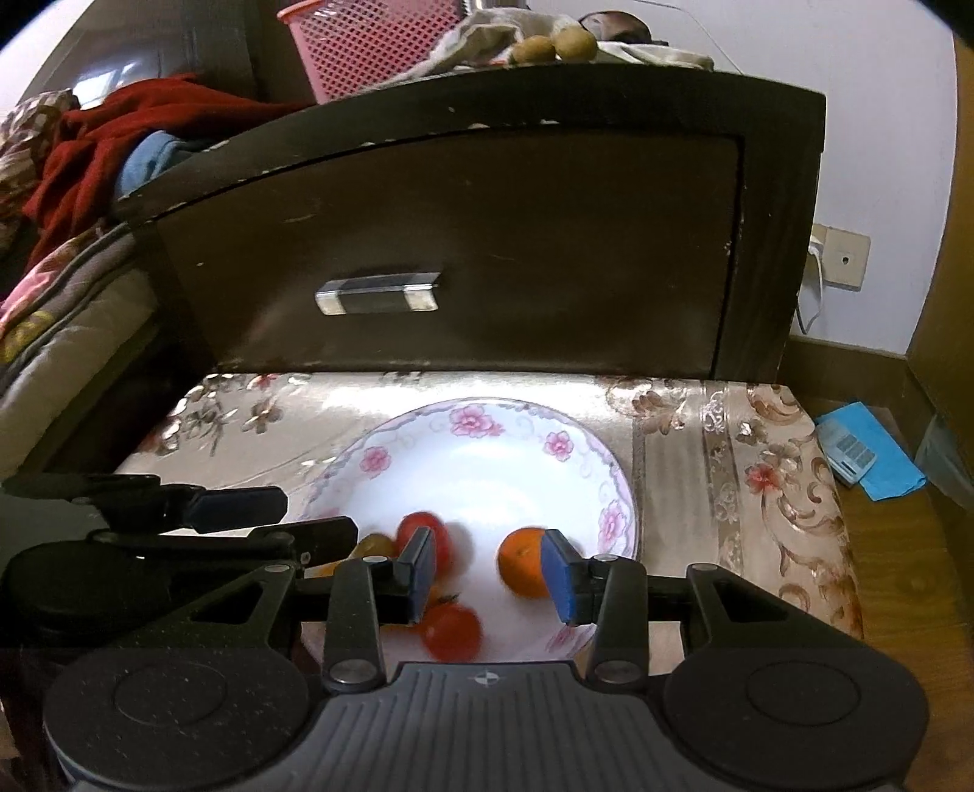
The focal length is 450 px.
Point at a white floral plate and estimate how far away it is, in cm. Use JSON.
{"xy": [492, 466], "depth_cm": 26.2}
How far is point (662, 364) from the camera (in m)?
0.278
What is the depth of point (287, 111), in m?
0.383
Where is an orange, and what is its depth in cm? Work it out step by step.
Location: (518, 557)
Endpoints: (519, 528), (524, 597)
Size in pixels = √((524 − 519)² + (597 − 528)²) = 69 px
True size ≈ 3.2 cm
Depth = focal length × true size / size in pixels = 450 × 3.2 / 69 = 20.9 cm
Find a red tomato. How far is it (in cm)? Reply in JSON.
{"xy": [451, 633], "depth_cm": 17.7}
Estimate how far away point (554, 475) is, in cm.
24.7
